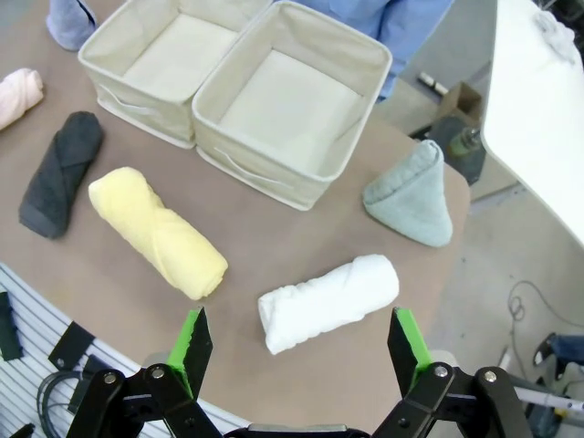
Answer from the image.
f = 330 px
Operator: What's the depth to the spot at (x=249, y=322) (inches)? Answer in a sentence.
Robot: The distance between the lens and the spot at (x=249, y=322) is 19.6 inches.
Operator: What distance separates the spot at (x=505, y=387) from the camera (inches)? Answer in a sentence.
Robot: Looking through the camera, the spot at (x=505, y=387) is about 3.0 inches away.
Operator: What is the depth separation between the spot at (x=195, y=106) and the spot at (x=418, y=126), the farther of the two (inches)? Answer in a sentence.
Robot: Behind the spot at (x=195, y=106), at a greater camera distance, sits the spot at (x=418, y=126), by 53.6 inches.
